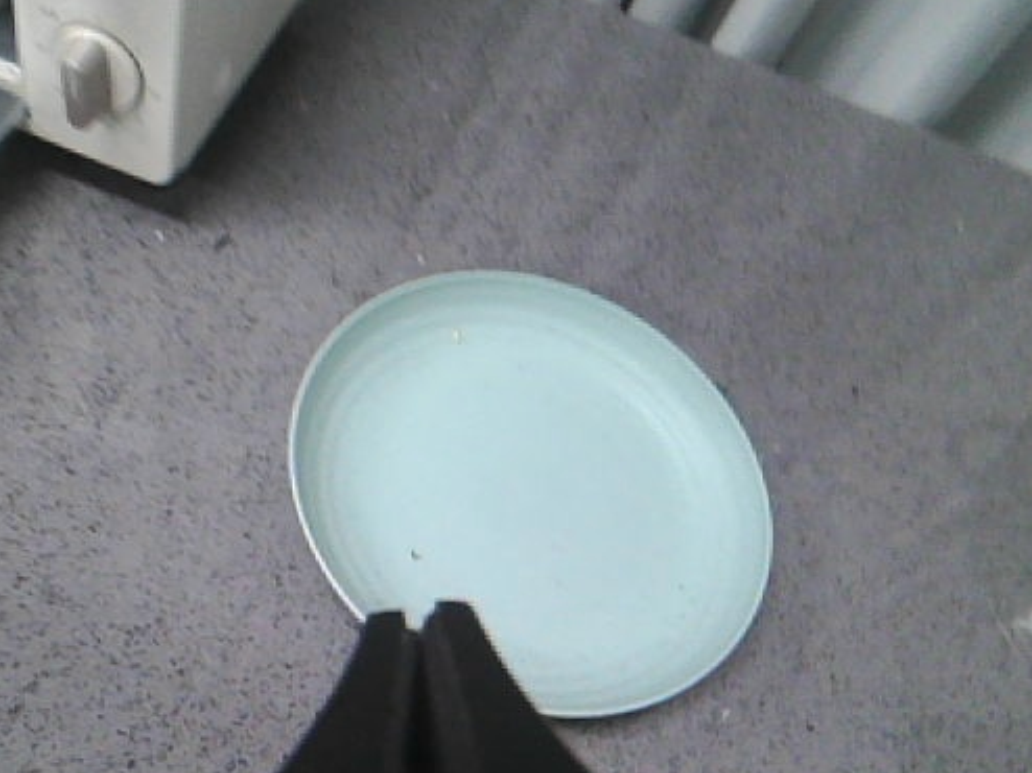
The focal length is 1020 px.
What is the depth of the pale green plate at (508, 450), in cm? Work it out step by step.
True span ≈ 20.1 cm
Opposite edges: (310, 366), (759, 603)
Span in pixels = sqrt((759 - 310)^2 + (603 - 366)^2) = 508 px
Depth = focal length * true span / span in pixels = 1020 * 20.1 / 508 = 40.4 cm
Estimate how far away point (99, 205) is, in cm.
46.3
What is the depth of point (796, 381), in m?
0.513
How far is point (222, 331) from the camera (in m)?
0.443
